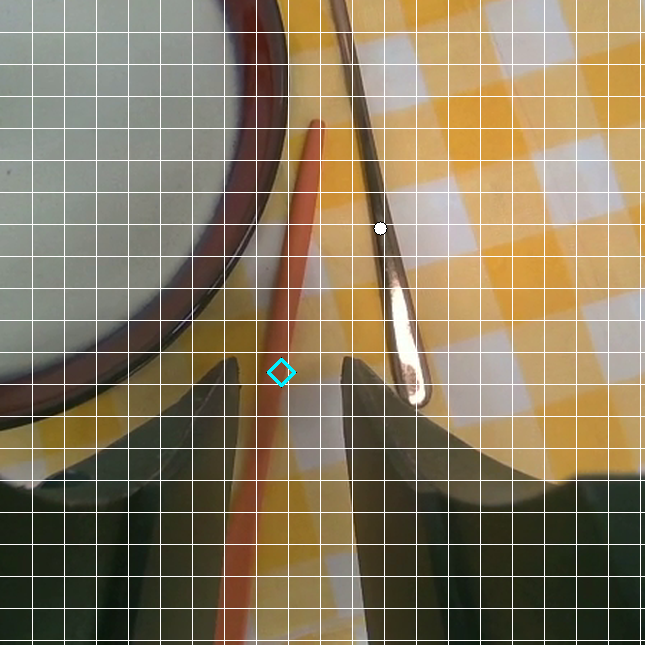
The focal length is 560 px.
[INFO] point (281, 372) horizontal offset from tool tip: left 0.1 inches
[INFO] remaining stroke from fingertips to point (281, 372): 0.5 inches
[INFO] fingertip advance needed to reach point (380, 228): 2.0 inches
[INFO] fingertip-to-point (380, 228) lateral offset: right 1.1 inches
